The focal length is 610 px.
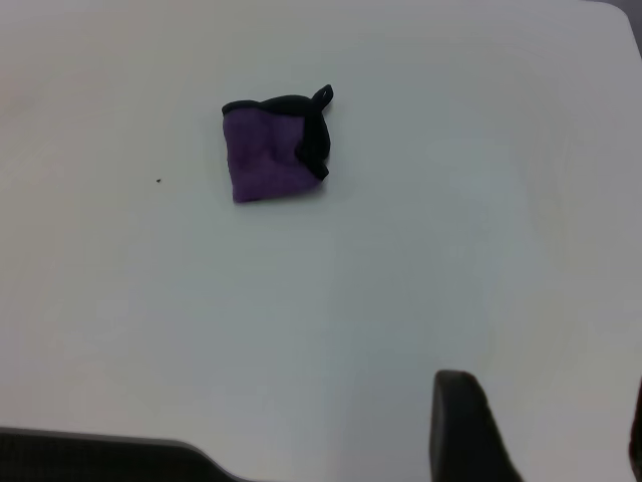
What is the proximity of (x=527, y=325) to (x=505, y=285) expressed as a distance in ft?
0.128

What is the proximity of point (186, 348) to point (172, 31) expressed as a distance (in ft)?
1.246

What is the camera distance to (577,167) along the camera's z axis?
599 millimetres

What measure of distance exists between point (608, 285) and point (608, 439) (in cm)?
13.5

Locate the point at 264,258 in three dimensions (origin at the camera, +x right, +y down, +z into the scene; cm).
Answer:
(-4.5, 1.1, 53.9)

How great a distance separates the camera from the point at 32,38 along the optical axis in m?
0.676

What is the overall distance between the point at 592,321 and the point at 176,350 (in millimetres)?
344

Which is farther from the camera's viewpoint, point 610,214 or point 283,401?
point 610,214

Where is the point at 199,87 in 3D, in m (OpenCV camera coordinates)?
(-0.122, -0.166, 0.643)

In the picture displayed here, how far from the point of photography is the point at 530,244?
1.808 ft

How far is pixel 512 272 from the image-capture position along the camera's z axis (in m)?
0.536

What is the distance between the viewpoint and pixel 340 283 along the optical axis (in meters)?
0.527

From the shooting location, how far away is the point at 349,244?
21.55 inches

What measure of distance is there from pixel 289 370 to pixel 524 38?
46.9 centimetres

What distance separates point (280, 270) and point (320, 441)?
149 millimetres

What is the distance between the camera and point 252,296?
51.9cm

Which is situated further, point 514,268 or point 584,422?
point 514,268

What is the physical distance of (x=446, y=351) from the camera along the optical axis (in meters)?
0.496

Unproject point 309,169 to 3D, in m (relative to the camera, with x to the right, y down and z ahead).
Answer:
(-0.006, -0.072, 0.573)

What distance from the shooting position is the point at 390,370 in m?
0.487

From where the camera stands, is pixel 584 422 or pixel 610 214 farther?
pixel 610 214
